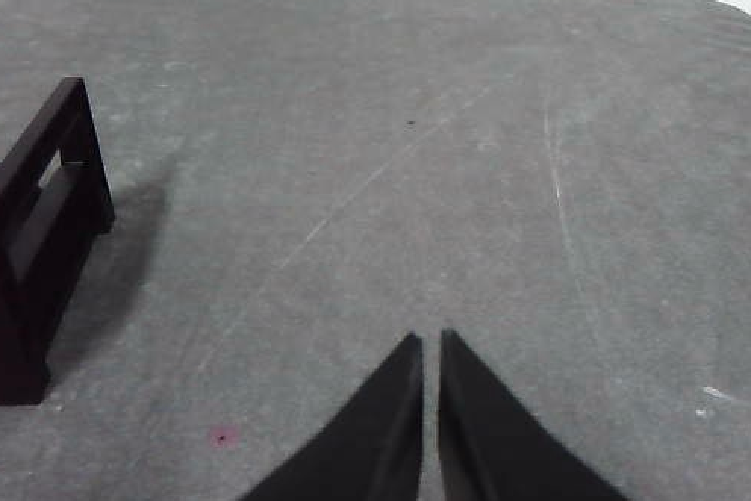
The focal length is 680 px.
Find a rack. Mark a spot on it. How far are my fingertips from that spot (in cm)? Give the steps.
Where the fingertips would meet: at (434, 355), depth: about 12.3 cm
Rack: at (8, 256), depth: about 23.1 cm
Ahead = object depth - fingertip depth = 23.1 - 12.3 = 10.8 cm
Right of the fingertips: about -14.3 cm
Down from the fingertips: about -0.8 cm
Total distance = sqrt(ahead^2 + right^2 + down^2) = sqrt(10.8^2 + (-14.3)^2 + (-0.8)^2) = 17.9 cm
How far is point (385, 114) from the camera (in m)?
0.468
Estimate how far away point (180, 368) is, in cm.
27.0
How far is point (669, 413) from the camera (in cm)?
26.5
